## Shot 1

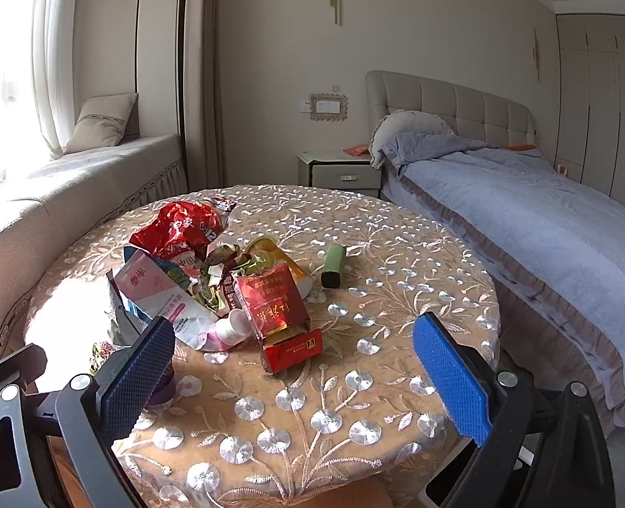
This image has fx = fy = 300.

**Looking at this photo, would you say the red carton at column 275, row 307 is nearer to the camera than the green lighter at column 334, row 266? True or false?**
true

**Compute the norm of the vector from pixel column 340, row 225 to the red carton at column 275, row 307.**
Around 13.2 inches, point to point.

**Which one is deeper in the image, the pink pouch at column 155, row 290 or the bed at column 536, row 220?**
The bed is deeper.

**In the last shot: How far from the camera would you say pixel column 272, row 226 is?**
Somewhere near 21.8 inches.

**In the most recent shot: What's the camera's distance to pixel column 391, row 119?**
Estimated at 66.9 inches.

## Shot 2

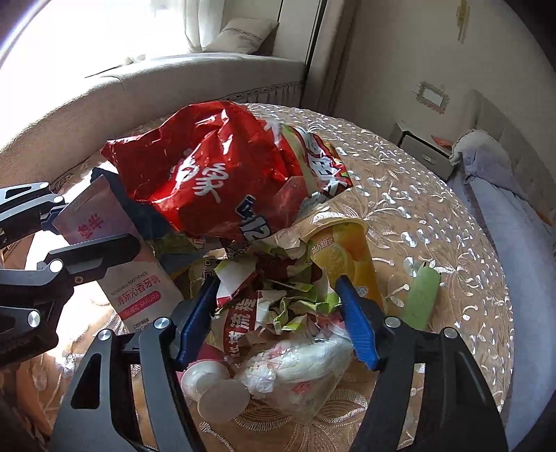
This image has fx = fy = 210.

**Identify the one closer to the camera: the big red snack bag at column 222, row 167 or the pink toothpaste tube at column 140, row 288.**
It's the big red snack bag.

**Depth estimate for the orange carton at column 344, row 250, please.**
It's about 5.2 inches away.

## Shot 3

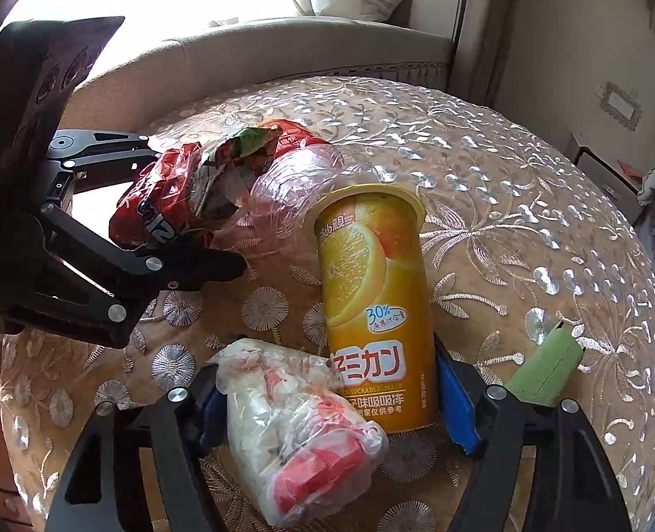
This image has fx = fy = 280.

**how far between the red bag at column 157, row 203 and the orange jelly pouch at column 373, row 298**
The distance is about 3.7 inches.

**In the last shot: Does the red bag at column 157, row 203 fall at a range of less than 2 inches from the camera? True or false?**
false

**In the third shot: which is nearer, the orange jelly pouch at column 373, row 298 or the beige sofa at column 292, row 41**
The orange jelly pouch, by the look of it.

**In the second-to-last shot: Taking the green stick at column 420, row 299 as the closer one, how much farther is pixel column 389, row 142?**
Something like 12.7 inches.

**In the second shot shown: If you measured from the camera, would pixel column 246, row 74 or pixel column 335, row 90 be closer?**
The nearer one is pixel column 246, row 74.

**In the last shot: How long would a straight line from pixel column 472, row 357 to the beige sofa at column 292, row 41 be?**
They're about 22.6 inches apart.

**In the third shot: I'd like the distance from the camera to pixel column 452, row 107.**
Somewhere near 14.0 inches.

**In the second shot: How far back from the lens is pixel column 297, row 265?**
It's about 4.2 inches away.

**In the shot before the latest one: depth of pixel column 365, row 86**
Close to 51.2 inches.

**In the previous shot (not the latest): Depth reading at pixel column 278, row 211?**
3.4 inches.

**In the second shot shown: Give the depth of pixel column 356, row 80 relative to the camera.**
50.8 inches.

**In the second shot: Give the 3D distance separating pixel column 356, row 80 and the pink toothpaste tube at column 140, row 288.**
Close to 71.7 inches.

